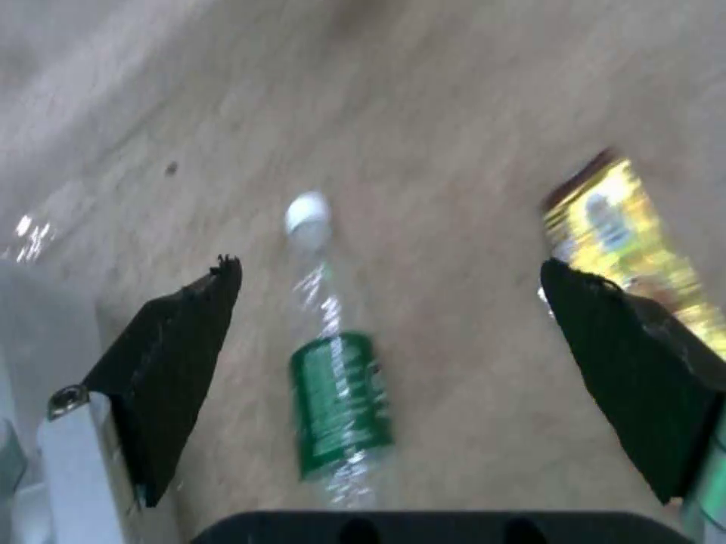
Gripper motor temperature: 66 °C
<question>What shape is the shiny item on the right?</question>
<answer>It is roughly rectangular.</answer>
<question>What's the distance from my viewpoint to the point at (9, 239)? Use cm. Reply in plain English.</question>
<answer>The depth is 38.9 centimeters.</answer>
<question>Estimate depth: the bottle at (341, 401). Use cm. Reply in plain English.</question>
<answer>Maybe 21.0 centimeters.</answer>
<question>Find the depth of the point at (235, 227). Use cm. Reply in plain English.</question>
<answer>32.9 centimeters, roughly.</answer>
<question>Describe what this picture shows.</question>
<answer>A clear plastic bottle with a green label and a shiny yellow-brown packet lie on a grayish-brown surface, with dark gripper fingers on either side.</answer>
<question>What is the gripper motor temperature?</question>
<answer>The gripper motor temperature is 66 °C.</answer>
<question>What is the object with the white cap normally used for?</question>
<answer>Holding a drink</answer>
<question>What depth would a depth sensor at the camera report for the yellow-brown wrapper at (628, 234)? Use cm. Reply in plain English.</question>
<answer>24.5 centimeters or so.</answer>
